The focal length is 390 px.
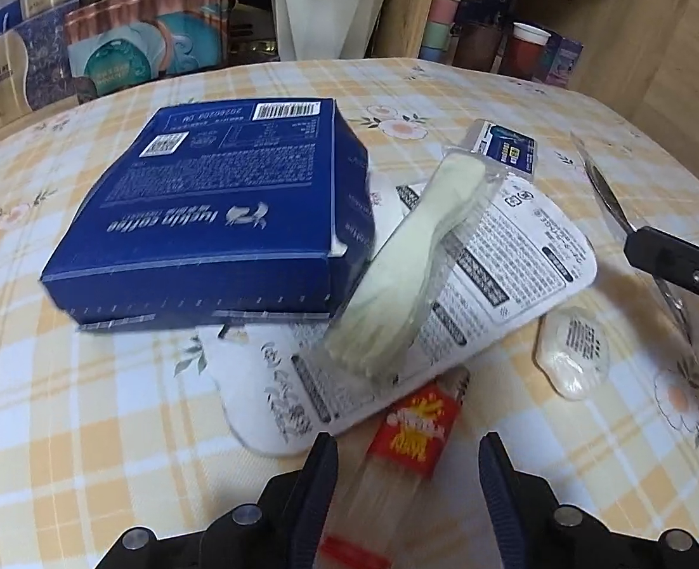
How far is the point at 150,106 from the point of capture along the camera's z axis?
0.317 meters

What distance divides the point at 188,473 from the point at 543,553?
0.369 feet

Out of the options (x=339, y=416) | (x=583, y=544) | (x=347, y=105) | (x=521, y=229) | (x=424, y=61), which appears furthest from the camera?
(x=424, y=61)

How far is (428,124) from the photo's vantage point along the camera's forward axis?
314 millimetres

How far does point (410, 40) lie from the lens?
0.447 metres

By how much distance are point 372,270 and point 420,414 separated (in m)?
0.054

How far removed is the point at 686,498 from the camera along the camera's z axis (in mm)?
110

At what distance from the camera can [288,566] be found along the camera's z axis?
5.4 cm

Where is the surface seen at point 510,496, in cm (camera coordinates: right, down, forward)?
(3.5, 4.7, 7.2)

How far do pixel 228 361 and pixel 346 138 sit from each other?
11.8cm

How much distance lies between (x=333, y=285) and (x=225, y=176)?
71 millimetres

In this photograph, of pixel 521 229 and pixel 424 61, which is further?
pixel 424 61

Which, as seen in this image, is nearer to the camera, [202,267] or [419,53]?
[202,267]

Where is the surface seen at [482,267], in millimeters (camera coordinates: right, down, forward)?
(53, -8, 152)

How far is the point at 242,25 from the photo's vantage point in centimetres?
56.3

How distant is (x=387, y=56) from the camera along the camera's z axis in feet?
1.627

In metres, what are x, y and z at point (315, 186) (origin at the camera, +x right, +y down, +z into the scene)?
(-0.014, -0.038, 0.147)

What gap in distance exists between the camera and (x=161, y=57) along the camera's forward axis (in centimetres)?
36.8

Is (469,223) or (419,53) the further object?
(419,53)

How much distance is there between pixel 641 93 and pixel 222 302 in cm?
86.7

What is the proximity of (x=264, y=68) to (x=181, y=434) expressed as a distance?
40.5cm

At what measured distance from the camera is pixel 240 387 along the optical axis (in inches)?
5.39

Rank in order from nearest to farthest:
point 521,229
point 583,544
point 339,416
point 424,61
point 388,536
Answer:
point 583,544
point 388,536
point 339,416
point 521,229
point 424,61
